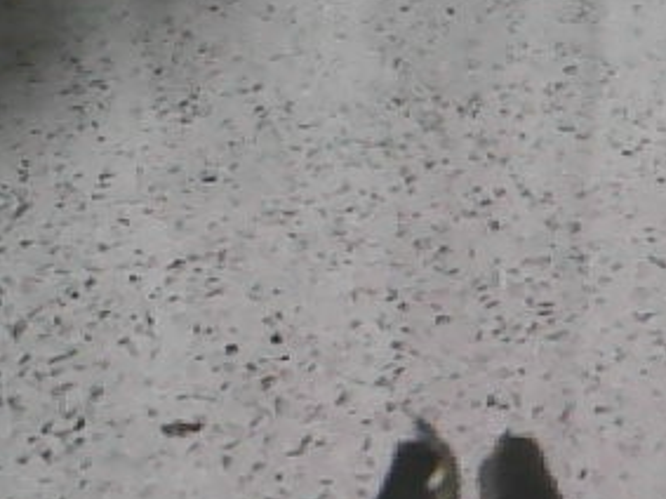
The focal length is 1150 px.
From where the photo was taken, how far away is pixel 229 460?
6.83 inches

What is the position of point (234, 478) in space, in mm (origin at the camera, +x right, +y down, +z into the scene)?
(-14, 33, 171)

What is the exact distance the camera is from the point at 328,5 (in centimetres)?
28.5

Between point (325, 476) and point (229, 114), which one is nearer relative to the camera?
point (325, 476)

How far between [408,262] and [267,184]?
37 mm

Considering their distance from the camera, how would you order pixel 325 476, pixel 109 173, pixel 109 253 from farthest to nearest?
pixel 109 173
pixel 109 253
pixel 325 476

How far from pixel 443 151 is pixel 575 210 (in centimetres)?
3.2

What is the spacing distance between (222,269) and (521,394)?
0.197ft

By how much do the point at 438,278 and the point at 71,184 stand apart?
7.7 centimetres

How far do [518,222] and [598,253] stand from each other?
0.055 ft

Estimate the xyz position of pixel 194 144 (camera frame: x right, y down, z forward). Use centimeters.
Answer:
(-2.8, -2.2, 24.0)

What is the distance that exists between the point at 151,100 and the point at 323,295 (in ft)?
0.25

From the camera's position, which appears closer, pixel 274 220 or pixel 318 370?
pixel 318 370

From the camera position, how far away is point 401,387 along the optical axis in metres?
0.18

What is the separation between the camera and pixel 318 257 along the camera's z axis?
20.9 cm

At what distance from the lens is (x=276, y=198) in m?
0.22

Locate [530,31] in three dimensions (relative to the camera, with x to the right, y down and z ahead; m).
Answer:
(0.047, -0.052, 0.269)

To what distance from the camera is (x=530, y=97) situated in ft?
0.81

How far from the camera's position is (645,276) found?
198mm

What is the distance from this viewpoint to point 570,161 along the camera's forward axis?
227 millimetres

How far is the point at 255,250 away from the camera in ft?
0.69

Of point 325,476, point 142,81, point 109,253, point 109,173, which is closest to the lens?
point 325,476

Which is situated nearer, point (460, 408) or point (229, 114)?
point (460, 408)
